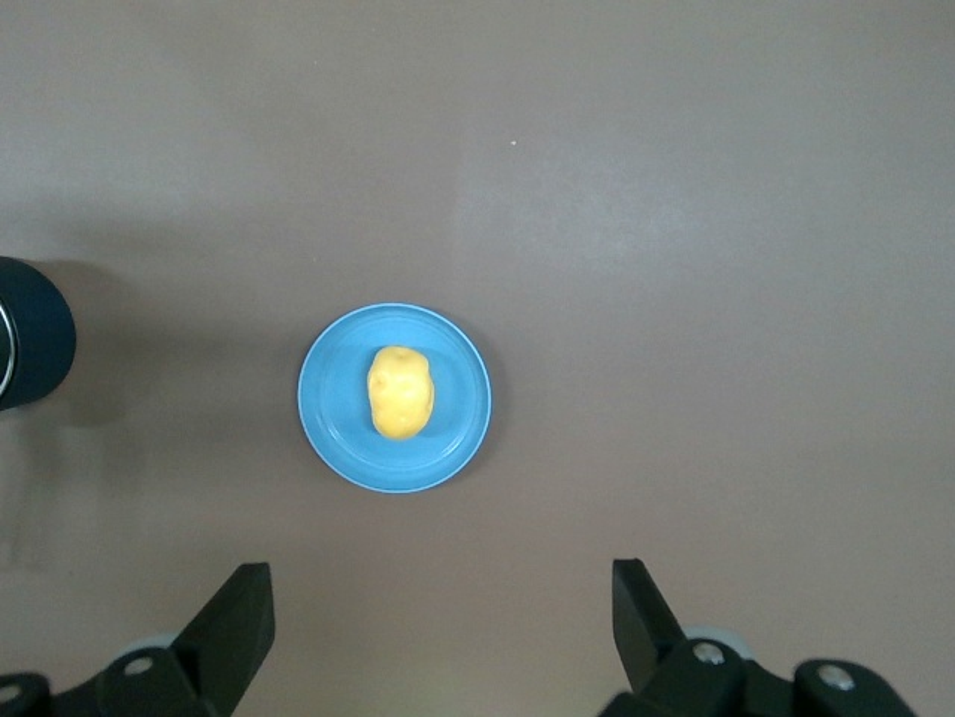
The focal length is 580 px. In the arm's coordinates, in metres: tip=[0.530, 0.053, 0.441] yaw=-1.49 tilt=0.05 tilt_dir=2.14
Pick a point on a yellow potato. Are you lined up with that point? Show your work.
Yellow potato: at (399, 380)
Where the gripper would land: (485, 358)
Offset right in the image ~ -0.081 m
Offset up in the image ~ -0.012 m
Image right, in the arm's axes = (cos(yaw), sin(yaw)) = (cos(-1.49), sin(-1.49)) = (0.081, -0.997)
Image up, in the arm's axes = (-sin(yaw), cos(yaw)) = (0.997, 0.081)
Move = offset right * image right + offset up * image up = -0.081 * (0.081, -0.997) + (-0.012) * (0.997, 0.081) = (-0.019, 0.080) m
New position = tip + move = (0.530, 0.053) + (-0.019, 0.080) = (0.511, 0.133) m
Distance to move = sqrt((-0.019)**2 + 0.080**2) = 0.082 m
Lined up (within 0.02 m)? 0.082 >= 0.02, so no
